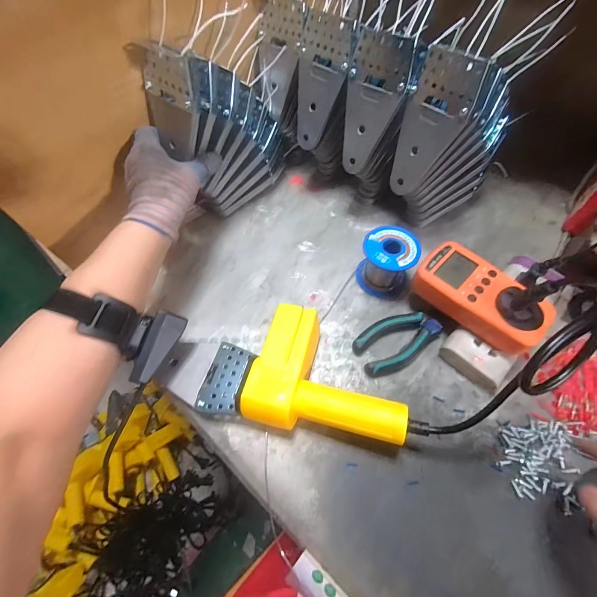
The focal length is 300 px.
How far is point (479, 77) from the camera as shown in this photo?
0.875 ft

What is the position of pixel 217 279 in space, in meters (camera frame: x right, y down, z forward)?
(-0.107, -0.025, 0.396)

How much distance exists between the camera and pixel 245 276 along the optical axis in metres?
0.398

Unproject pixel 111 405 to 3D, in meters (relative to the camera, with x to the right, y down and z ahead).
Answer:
(-0.578, 0.330, 0.930)

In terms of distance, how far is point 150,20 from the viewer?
29.6cm

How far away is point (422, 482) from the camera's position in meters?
0.279

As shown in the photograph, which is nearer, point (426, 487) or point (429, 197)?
point (426, 487)

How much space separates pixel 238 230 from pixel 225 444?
11.18 inches

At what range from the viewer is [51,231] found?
1.112 feet

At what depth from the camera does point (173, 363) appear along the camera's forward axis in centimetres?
32.3

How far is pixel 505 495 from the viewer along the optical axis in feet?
0.892

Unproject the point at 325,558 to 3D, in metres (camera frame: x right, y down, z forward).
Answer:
(0.022, 0.219, 0.253)

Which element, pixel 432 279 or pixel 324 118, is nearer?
pixel 432 279

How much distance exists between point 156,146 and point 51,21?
111 millimetres

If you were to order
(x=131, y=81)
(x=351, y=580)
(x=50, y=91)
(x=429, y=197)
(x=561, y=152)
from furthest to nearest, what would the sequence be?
(x=561, y=152)
(x=429, y=197)
(x=131, y=81)
(x=50, y=91)
(x=351, y=580)

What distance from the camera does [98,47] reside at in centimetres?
27.8

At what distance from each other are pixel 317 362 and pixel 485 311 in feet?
0.582

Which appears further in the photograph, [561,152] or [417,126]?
[561,152]

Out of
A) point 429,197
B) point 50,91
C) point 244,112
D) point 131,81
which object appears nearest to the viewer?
point 50,91

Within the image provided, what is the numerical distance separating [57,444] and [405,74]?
1.451ft

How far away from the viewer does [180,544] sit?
2.836 feet

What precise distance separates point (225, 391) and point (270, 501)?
0.348ft

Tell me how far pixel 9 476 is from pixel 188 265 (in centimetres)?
27.1
